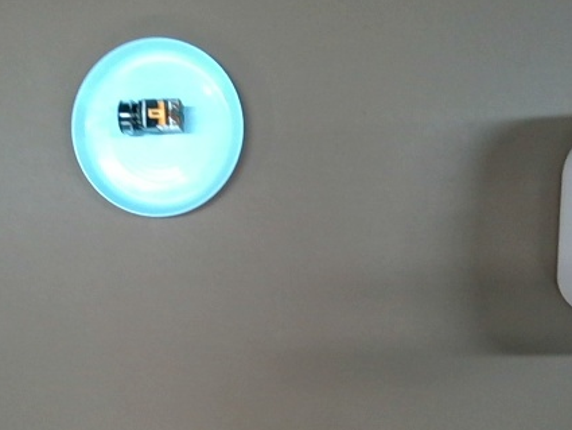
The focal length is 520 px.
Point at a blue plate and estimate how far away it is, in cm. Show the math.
Pixel: (167, 174)
Edges: (157, 38), (157, 216)
Apparent span = 216 - 38 = 178 px
Physical span ≈ 18.6 cm
Distance = focal length · physical span / apparent span = 520 · 18.6 / 178 = 54.3 cm
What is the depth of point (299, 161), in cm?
57.0
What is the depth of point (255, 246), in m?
0.587
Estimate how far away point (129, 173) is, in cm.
57.8
